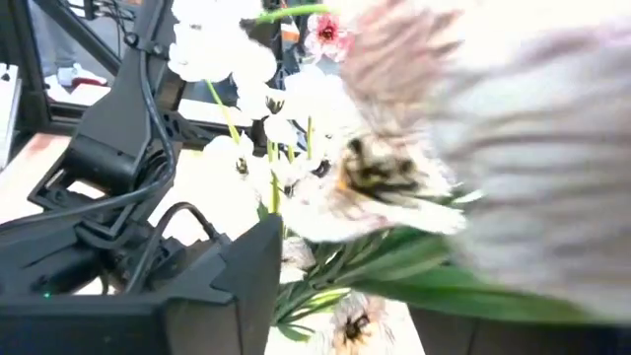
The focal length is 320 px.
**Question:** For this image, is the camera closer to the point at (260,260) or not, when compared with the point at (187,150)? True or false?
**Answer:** True.

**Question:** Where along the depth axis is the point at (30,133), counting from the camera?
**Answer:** 48.4 centimetres.

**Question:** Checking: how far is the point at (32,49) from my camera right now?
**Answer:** 42.8 centimetres.

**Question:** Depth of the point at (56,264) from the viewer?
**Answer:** 21.4 centimetres.

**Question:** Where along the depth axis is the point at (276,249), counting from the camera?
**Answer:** 9.0 centimetres.

